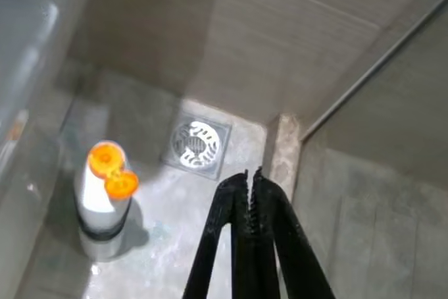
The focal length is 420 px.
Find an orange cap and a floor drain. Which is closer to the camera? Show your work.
Orange cap: at (122, 185), depth ~ 38.0 cm
Floor drain: at (197, 144), depth ~ 70.4 cm
Compare the depths: 38.0 < 70.4
Answer: orange cap
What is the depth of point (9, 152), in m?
0.23
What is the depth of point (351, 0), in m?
0.46
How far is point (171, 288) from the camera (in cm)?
63.3
